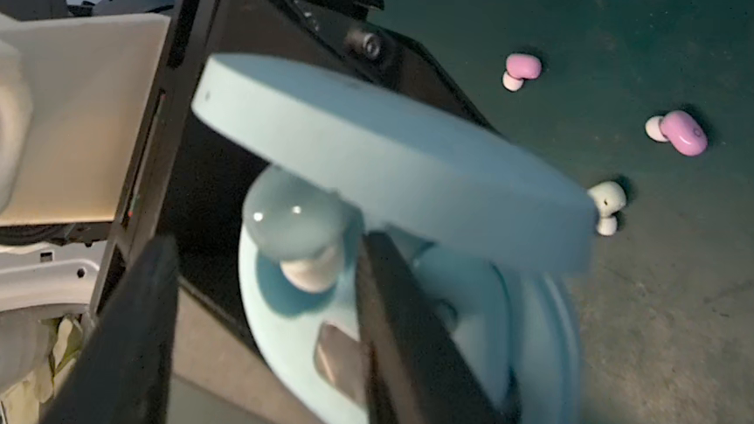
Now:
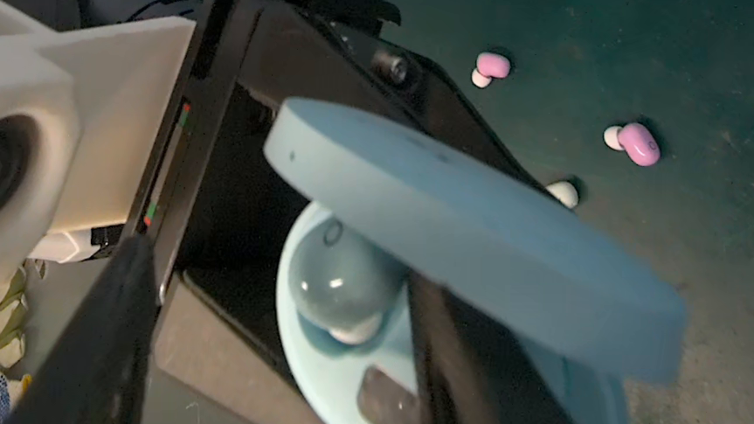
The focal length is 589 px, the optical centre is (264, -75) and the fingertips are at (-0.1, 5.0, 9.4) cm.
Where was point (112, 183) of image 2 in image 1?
[91, 174]
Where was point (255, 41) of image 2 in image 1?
[217, 21]
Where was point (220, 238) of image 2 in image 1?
[198, 225]
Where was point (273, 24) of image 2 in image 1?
[232, 2]
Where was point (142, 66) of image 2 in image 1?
[115, 57]
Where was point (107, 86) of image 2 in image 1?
[76, 75]
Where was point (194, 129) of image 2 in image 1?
[167, 117]
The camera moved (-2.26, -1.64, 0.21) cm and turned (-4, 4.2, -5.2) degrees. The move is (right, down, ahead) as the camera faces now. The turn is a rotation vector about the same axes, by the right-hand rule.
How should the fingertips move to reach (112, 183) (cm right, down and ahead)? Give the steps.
Same point in image 1: (91, 174)
Lens distortion: small
Without the rotation = (91, 174) rotated by (4, -4.2, 5.2) degrees = (28, 114)
Parallax in x = 28 - 112 = -84 px
Pixels from centre = 28 - 264 = -236 px
Depth = (focal length * move right - pixels from centre * move ahead) / parallax = (589 * (-2.26) - (-236) * 0.21) / (-84) = (-1331.14 - (-49.56)) / (-84) = -1281.58 / (-84) = 15.3 cm
Right of the camera: about -3.9 cm
Down from the camera: about 6.3 cm
From the fingertips = (right, down, depth) - fingertips = (-3.9, 6.3, 15.3) - (-0.1, 5.0, 9.4) = (-3.8, 1.3, 5.9) cm
Between the fingers? no
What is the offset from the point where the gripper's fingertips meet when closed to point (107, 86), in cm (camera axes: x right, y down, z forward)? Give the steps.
Same point in image 1: (76, 75)
Lens distortion: small
Without the rotation = (76, 75) rotated by (4, -4.2, 5.2) degrees = (19, 16)
Parallax in x = 19 - 107 = -88 px
Pixels from centre = 19 - 264 = -245 px
Depth = (focal length * move right - pixels from centre * move ahead) / parallax = (589 * (-2.26) - (-245) * 0.21) / (-88) = (-1331.14 - (-51.45)) / (-88) = -1279.69 / (-88) = 14.5 cm
Right of the camera: about -3.9 cm
Down from the camera: about 3.7 cm
From the fingertips = (right, down, depth) - fingertips = (-3.9, 3.7, 14.5) - (-0.1, 5.0, 9.4) = (-3.8, -1.3, 5.1) cm
Between the fingers? no
